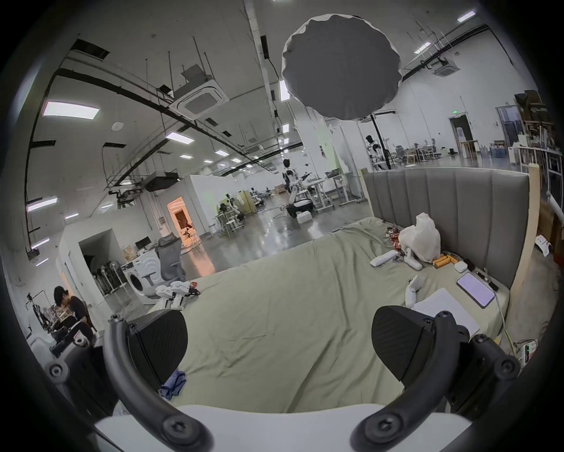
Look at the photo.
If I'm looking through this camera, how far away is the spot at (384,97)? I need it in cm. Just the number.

79.4

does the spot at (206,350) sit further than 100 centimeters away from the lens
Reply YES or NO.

NO

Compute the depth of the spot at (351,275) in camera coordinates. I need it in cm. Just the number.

68.8

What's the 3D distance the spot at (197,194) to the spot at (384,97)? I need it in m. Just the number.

7.111

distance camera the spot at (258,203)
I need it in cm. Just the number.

717.2

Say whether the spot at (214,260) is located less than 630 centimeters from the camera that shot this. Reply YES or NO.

YES

